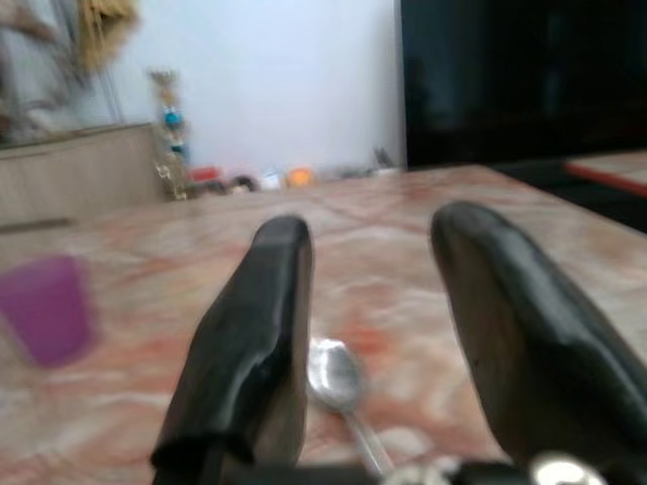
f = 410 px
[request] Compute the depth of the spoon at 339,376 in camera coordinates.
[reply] Around 29.0 cm
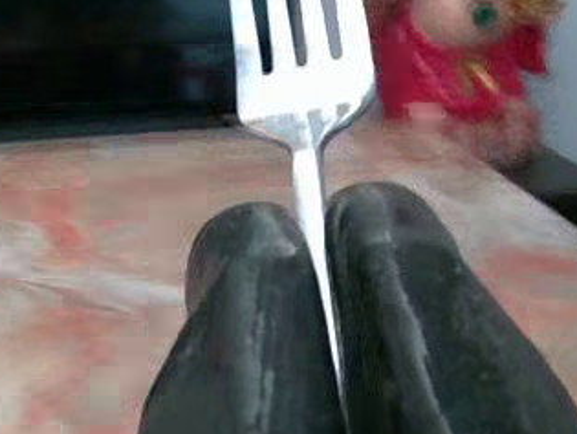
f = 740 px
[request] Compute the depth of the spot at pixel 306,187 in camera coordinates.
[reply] Around 11.2 cm
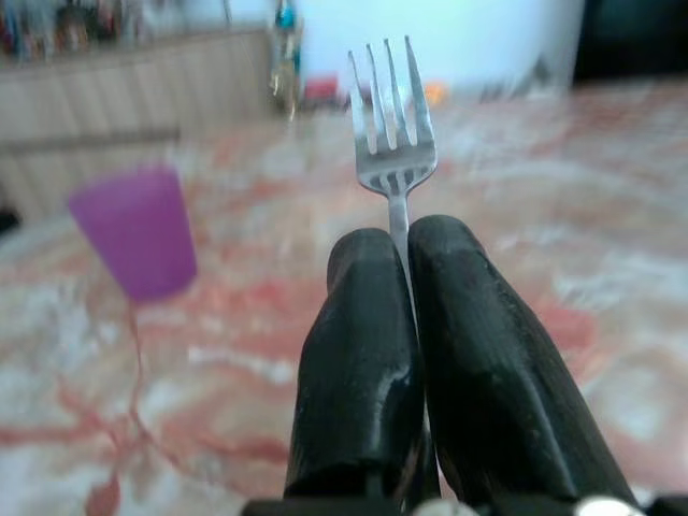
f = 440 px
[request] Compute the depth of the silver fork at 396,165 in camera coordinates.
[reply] Around 12.4 cm
